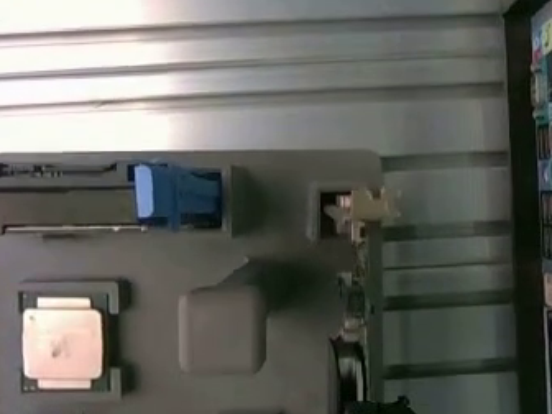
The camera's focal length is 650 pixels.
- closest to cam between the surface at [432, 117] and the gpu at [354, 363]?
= gpu at [354, 363]
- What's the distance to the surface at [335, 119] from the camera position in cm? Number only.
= 36.9
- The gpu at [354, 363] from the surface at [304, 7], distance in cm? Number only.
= 20.2
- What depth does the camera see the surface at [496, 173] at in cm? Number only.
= 36.0
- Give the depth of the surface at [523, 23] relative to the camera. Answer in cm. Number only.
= 33.9
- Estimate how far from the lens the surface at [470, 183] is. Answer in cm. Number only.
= 36.1
